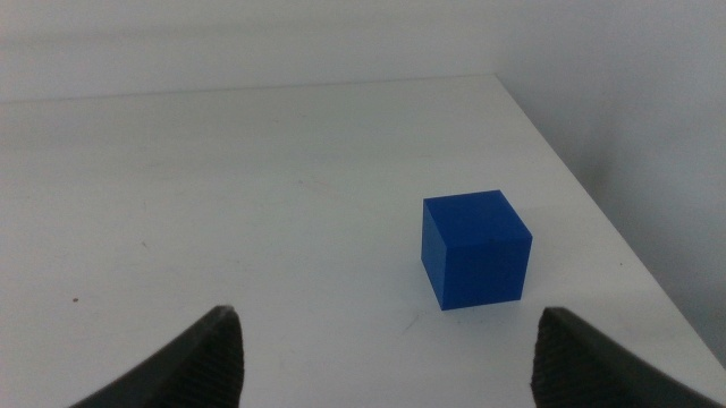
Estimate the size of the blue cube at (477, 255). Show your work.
True span ≈ 6.8 cm
Endpoints: (470, 194), (483, 303)
Span in pixels = sqrt((483 - 470)^2 + (303 - 194)^2) = 110 px
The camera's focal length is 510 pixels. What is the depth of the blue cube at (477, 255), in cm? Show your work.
Distance = focal length * true span / span in pixels = 510 * 6.8 / 110 = 31.5 cm
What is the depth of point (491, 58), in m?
0.63
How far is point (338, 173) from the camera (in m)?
0.45
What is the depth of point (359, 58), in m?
0.62
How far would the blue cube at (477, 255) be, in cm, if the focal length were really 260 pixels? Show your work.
Distance = focal length * true span / span in pixels = 260 * 6.8 / 110 = 16.1 cm
